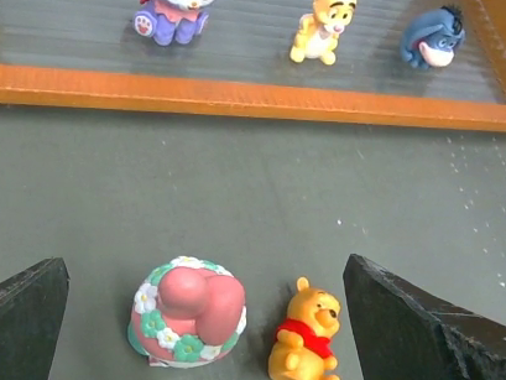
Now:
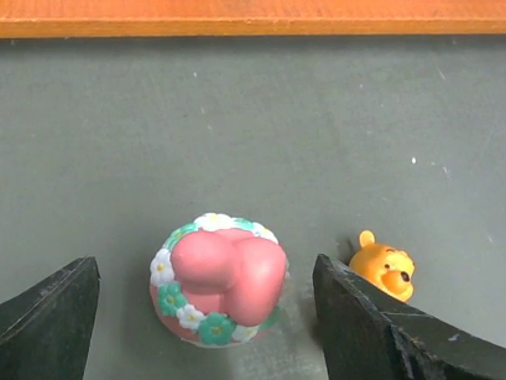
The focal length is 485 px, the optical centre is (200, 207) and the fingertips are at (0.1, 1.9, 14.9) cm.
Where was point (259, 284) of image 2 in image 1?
[224, 310]
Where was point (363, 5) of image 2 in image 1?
[300, 97]
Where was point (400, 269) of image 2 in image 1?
[329, 308]
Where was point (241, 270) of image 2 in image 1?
[210, 299]
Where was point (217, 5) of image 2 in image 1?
[185, 89]
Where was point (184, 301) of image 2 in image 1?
[164, 325]
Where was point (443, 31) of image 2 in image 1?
[361, 121]
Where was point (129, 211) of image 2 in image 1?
[106, 254]
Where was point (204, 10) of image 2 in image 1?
[175, 92]
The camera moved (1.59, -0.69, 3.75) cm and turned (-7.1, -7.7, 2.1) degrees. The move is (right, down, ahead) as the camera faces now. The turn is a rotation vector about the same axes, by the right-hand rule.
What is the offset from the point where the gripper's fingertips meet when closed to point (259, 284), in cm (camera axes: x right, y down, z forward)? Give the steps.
In image 1: (224, 310)
Lens distortion: small
Without the rotation = (224, 310) rotated by (7.1, 7.7, -2.1) degrees = (292, 247)
Disparity in y = 247 - 284 = -37 px
Pixels from centre = 247 - 207 = 40 px
Depth = (focal length · move down - pixels from centre · move ahead) / disparity = (485 · (-0.69) - 40 · 3.75) / (-37) = (-334.65 - 150) / (-37) = -484.65 / (-37) = 13.1 cm
Right of the camera = (x - centre x) · depth / focal length = (259 - 200) · 13.1 / 485 = 1.6 cm
Down from the camera = (y - centre y) · depth / focal length = (284 - 207) · 13.1 / 485 = 2.1 cm
Offset = (right, down, depth) - fingertips = (1.6, 2.1, 13.1) - (0.1, 1.9, 14.9) = (1.5, 0.2, -1.8) cm
Is that point where the fingertips would close? maybe
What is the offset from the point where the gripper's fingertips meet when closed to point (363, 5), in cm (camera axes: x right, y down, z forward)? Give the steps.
In image 1: (300, 97)
Lens distortion: small
Without the rotation = (300, 97) rotated by (7.1, 7.7, -2.1) degrees = (370, 21)
Disparity in y = 21 - 5 = 16 px
Pixels from centre = 21 - 207 = -186 px
Depth = (focal length · move down - pixels from centre · move ahead) / disparity = (485 · (-0.69) - (-186) · 3.75) / 16 = (-334.65 - (-697.5)) / 16 = 362.85 / 16 = 22.7 cm
Right of the camera = (x - centre x) · depth / focal length = (363 - 200) · 22.7 / 485 = 7.6 cm
Down from the camera = (y - centre y) · depth / focal length = (5 - 207) · 22.7 / 485 = -9.5 cm
Offset = (right, down, depth) - fingertips = (7.6, -9.5, 22.7) - (0.1, 1.9, 14.9) = (7.5, -11.4, 7.8) cm
Is that point where the fingertips would close? no
